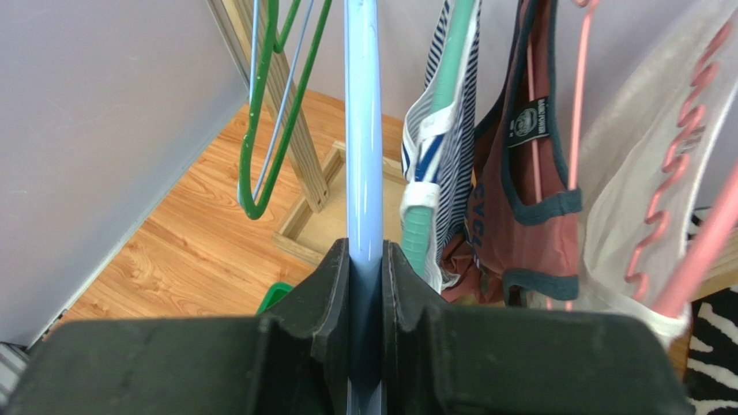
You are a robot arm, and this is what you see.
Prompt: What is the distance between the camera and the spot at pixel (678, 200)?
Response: 245 mm

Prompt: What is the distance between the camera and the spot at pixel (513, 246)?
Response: 344 mm

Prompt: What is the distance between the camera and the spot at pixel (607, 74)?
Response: 522 mm

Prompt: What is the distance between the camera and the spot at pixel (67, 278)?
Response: 709 mm

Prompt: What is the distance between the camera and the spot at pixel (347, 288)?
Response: 108 mm

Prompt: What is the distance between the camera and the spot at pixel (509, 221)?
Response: 353 mm

